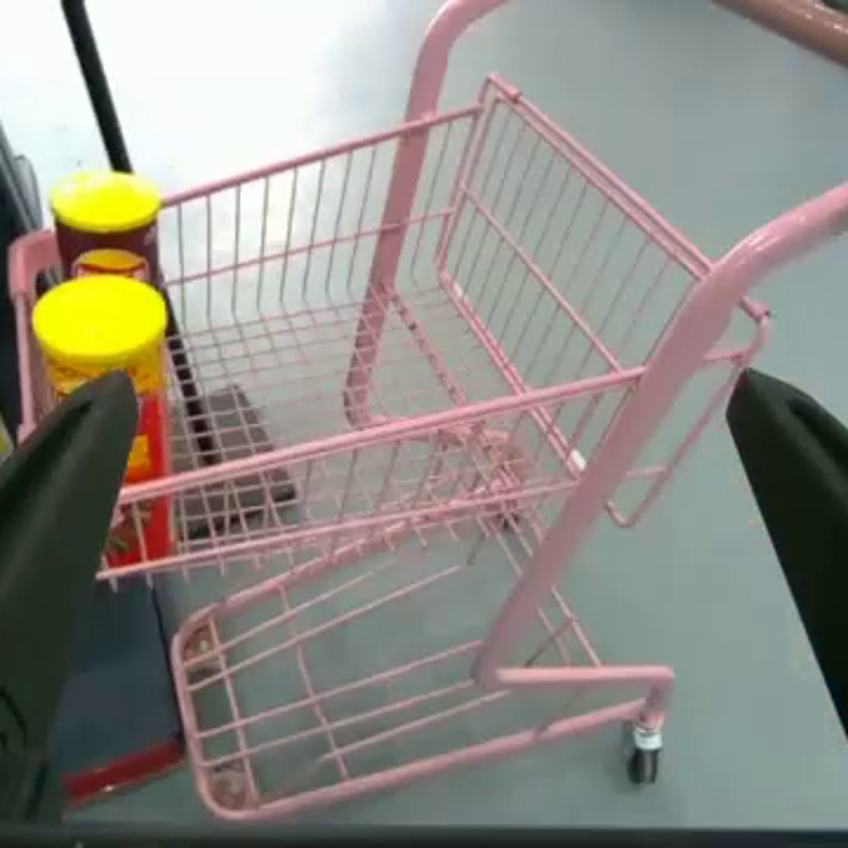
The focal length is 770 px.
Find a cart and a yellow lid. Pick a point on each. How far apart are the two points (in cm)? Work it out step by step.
Cart: at (401, 679), depth ≈ 108.6 cm
Yellow lid: at (107, 201), depth ≈ 49.6 cm
Offset across the image ≈ 54.6 cm
Depth offset = 108.6 − 49.6 = 59.0 cm
Distance = √(offset across the image² + depth offset²) = √(54.6² + 59.0²) = 80.4 cm
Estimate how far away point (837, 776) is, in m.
1.024
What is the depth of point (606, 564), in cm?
123.5
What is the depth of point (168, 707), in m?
0.986
